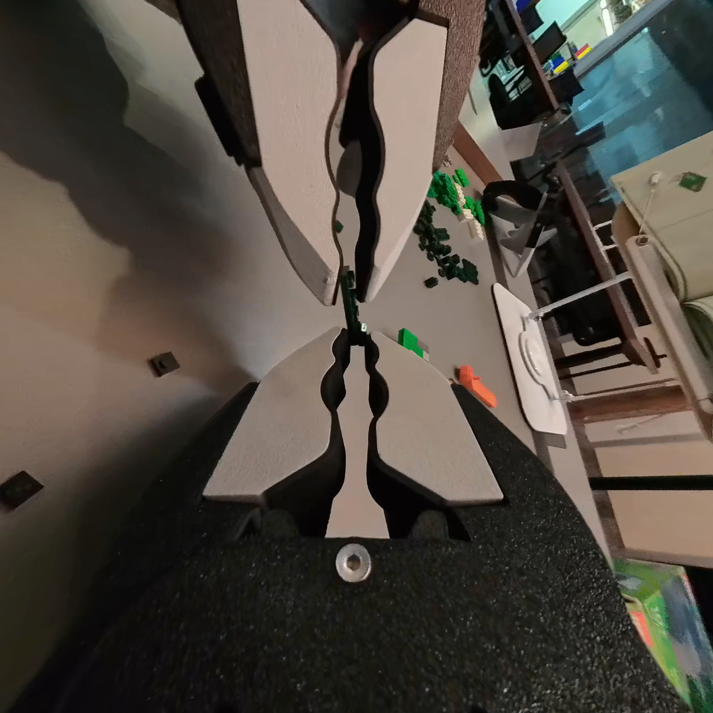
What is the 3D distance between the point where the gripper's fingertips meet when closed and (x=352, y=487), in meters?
0.09

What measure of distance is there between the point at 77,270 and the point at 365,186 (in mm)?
120

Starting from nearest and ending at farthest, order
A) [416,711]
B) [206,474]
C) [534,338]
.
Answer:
[416,711] → [206,474] → [534,338]

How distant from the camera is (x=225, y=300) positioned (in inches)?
6.30

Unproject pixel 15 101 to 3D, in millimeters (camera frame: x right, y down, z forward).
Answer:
(-142, -106, 124)

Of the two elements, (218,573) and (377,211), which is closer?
(218,573)

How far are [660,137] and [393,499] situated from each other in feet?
18.35

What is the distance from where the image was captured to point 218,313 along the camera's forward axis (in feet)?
0.51

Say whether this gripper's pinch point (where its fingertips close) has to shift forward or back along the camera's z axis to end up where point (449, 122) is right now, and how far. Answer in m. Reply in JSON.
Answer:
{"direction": "back", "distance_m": 0.036}

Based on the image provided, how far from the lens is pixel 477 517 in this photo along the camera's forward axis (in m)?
0.06

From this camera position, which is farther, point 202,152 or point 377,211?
point 202,152

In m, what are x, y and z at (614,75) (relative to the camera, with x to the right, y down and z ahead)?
(3.410, -3.720, 3.955)

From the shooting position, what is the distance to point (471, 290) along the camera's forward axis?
1.308 feet

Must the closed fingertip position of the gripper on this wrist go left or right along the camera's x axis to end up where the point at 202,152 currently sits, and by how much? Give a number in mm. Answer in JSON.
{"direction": "left", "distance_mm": 92}

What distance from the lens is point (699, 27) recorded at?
3.37 meters

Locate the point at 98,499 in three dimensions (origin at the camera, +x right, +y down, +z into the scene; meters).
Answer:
(-0.091, 0.050, 0.105)

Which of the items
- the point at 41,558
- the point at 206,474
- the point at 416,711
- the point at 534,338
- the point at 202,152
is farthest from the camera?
the point at 534,338

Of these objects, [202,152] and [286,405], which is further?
[202,152]

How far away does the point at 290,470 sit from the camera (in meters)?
0.07

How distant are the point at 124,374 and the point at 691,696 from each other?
45.1 cm

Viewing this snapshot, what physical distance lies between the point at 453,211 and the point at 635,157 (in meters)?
5.10

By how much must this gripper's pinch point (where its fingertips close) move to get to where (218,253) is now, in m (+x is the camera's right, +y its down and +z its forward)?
(-0.076, -0.047, 0.022)

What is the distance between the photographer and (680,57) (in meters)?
3.47

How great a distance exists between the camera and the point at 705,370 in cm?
31.3

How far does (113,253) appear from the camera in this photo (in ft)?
0.43

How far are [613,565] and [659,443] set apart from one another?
3.51 meters

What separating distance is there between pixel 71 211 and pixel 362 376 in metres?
0.17
